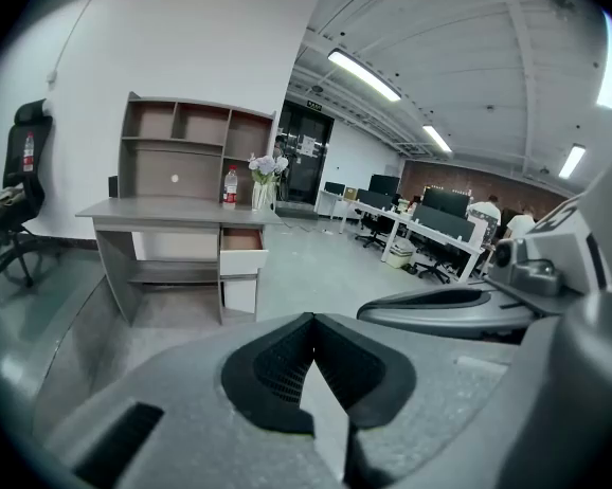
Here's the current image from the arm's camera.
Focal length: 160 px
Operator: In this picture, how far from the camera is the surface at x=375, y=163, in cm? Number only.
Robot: 453
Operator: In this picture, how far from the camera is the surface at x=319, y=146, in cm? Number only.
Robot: 372
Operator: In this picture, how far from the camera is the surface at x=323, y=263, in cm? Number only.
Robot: 204
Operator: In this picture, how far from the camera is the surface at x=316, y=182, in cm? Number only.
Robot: 411
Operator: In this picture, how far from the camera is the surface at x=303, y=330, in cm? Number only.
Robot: 10
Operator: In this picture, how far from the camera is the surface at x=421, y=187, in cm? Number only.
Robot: 448
